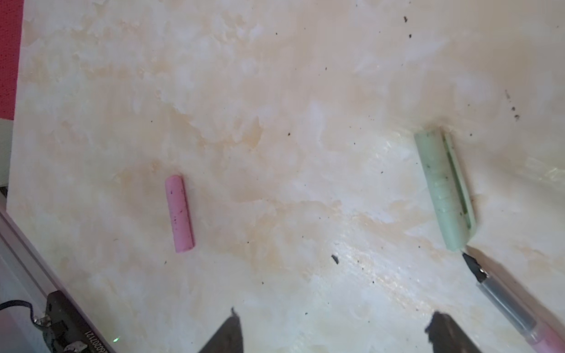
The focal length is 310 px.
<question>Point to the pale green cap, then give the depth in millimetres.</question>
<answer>446,190, 140 millimetres</answer>
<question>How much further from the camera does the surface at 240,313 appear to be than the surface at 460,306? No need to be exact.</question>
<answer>99 millimetres</answer>
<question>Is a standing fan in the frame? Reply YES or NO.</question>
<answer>NO</answer>
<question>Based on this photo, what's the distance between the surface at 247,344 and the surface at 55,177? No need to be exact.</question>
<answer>306 millimetres</answer>
